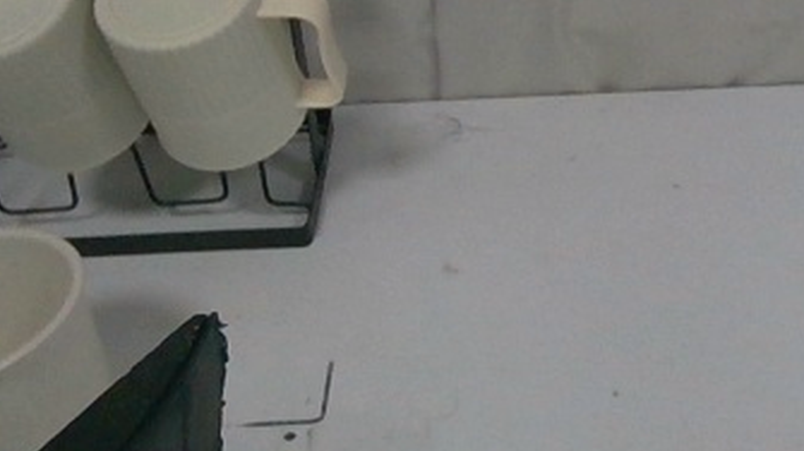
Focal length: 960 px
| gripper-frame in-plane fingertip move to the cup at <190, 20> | Left 5.8 in; down 4.4 in |
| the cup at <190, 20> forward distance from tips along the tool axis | 12.3 in |
